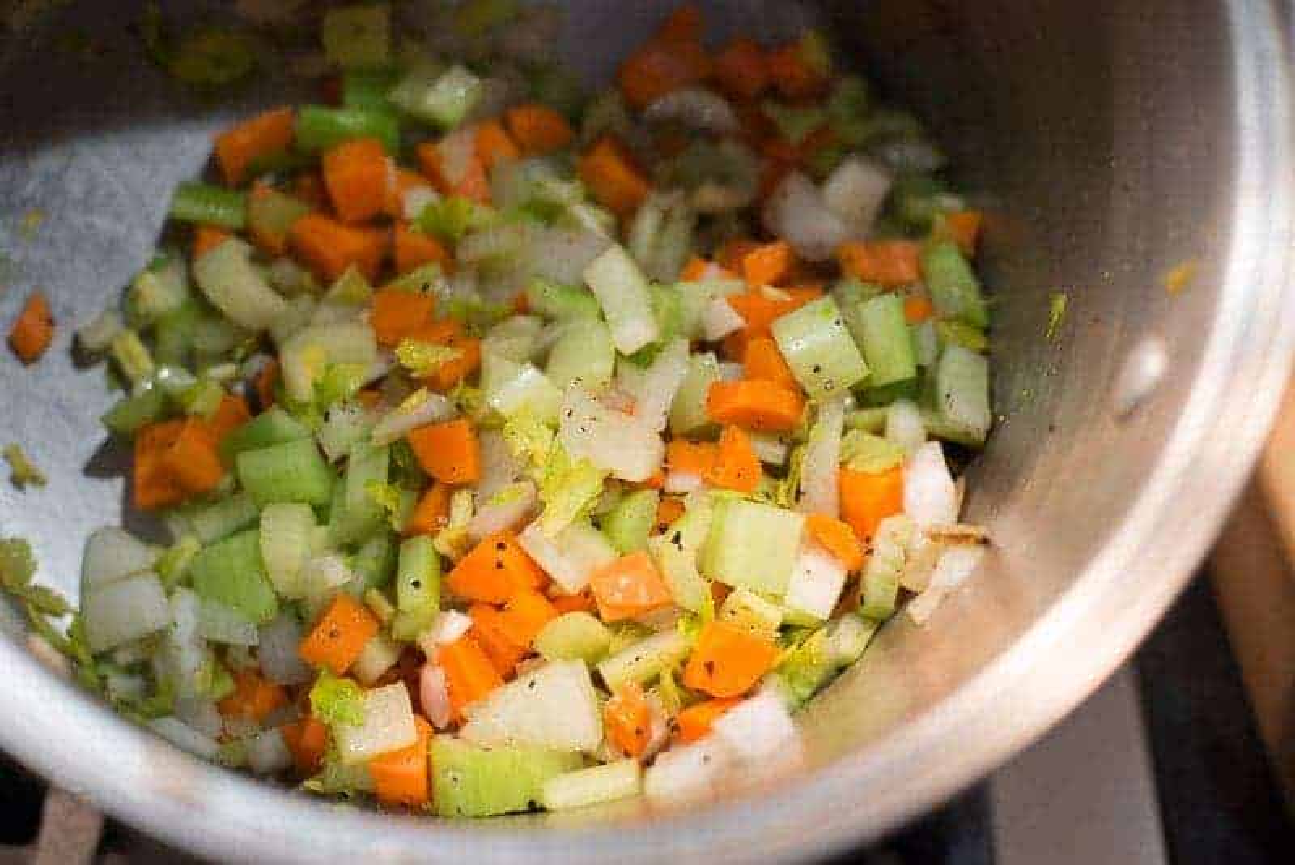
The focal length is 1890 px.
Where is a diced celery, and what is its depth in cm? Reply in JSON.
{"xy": [492, 776], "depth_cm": 25.4}
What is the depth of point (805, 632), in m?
0.270
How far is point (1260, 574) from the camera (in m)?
0.300
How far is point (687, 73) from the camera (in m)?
0.321
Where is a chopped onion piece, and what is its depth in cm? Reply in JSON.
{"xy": [695, 110], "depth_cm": 31.9}
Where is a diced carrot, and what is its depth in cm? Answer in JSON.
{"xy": [727, 660], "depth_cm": 26.1}
